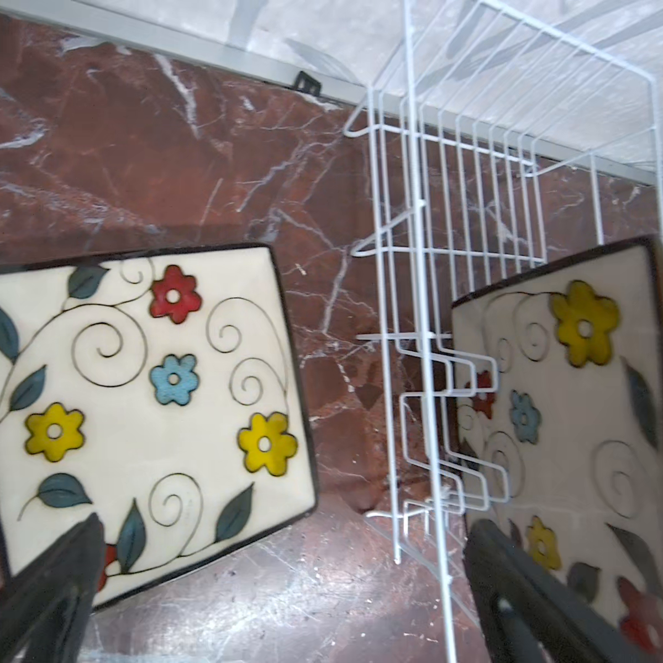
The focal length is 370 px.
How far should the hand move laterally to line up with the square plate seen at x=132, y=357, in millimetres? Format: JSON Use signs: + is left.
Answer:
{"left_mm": 105}
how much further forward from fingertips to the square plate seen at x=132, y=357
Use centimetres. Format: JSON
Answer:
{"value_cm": 16.9}
